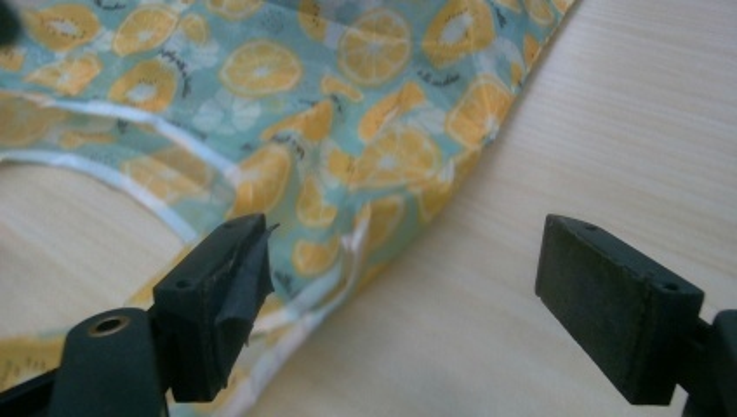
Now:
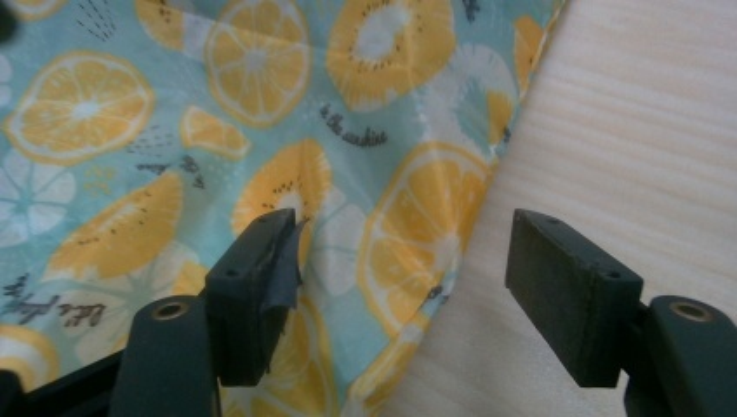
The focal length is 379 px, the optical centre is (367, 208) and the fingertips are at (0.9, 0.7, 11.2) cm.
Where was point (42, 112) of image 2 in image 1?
[237, 70]
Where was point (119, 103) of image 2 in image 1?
[282, 69]
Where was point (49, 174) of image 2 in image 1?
[244, 102]
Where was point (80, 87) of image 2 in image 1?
[258, 59]
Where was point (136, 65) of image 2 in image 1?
[292, 49]
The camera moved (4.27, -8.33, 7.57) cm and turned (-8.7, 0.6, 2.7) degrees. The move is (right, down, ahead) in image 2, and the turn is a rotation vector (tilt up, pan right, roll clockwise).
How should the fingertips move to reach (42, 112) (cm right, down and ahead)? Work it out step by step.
In image 1: (237, 70)
Lens distortion: small
With the camera's turn undone = (237, 70) rotated by (8.7, -0.6, -2.7) degrees = (215, 7)
Disparity in x = 215 − 42 = 173 px
Pixels from centre = 215 − 367 = -152 px
Depth = (focal length × move right − pixels from centre × move ahead) ÷ disparity = (379 × 4.27 − (-152) × 7.57) ÷ 173 = (1618.33 − (-1150.64)) ÷ 173 = 2768.97 ÷ 173 = 16.0 cm
Right of the camera ≈ -13.9 cm
Down from the camera ≈ -4.1 cm
Offset = (right, down, depth) − fingertips = (-13.9, -4.1, 16.0) − (0.9, 0.7, 11.2) = (-14.8, -4.8, 4.8) cm
Would closing now pinch that exact spot? no
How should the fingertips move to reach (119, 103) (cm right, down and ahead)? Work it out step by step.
In image 1: (282, 69)
Lens distortion: small
With the camera's turn undone = (282, 69) rotated by (8.7, -0.6, -2.7) degrees = (263, 4)
Disparity in x = 263 − 119 = 144 px
Pixels from centre = 263 − 367 = -104 px
Depth = (focal length × move right − pixels from centre × move ahead) ÷ disparity = (379 × 4.27 − (-104) × 7.57) ÷ 144 = (1618.33 − (-787.28)) ÷ 144 = 2405.61 ÷ 144 = 16.7 cm
Right of the camera ≈ -11.1 cm
Down from the camera ≈ -4.7 cm
Offset = (right, down, depth) − fingertips = (-11.1, -4.7, 16.7) − (0.9, 0.7, 11.2) = (-12.0, -5.4, 5.5) cm
Would closing now pinch that exact spot? no
